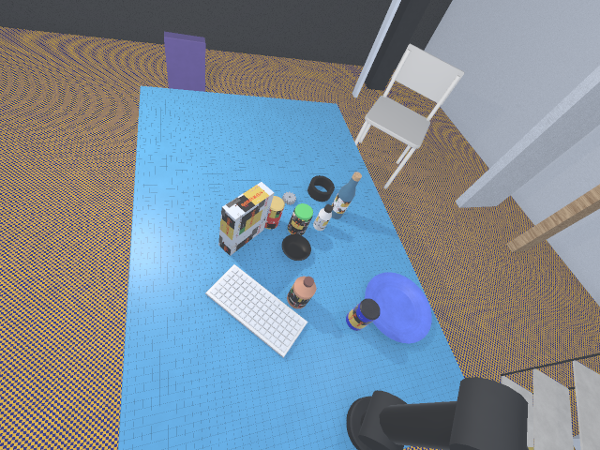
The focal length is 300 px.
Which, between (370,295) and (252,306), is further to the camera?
(370,295)

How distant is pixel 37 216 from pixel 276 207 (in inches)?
56.92

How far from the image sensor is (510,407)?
1.610 feet

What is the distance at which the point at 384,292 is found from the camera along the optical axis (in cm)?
109.9

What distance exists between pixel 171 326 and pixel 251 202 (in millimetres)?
420

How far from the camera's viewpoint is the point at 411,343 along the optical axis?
1017mm

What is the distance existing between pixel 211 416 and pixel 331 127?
1345mm

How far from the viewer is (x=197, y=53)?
218.2cm

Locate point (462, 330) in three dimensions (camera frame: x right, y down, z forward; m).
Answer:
(1.017, 0.659, 1.905)

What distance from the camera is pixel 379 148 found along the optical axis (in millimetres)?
2759

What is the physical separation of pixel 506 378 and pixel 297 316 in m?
1.599

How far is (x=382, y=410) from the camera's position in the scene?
0.746m

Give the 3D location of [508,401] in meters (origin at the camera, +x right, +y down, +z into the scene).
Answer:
(0.339, 0.287, 0.495)

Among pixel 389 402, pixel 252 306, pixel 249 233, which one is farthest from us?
pixel 249 233

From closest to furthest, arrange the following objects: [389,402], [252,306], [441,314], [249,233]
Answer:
[389,402]
[252,306]
[249,233]
[441,314]

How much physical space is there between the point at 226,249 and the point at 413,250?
157.1cm

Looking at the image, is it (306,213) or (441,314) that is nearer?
(306,213)

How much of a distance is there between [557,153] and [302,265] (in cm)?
225.4

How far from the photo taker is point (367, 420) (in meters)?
0.753

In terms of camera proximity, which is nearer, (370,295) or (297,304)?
(297,304)

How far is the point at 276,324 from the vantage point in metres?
0.919

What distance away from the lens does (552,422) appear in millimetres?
1475

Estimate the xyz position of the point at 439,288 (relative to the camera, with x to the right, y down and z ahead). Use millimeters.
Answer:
(933, 424, 2043)
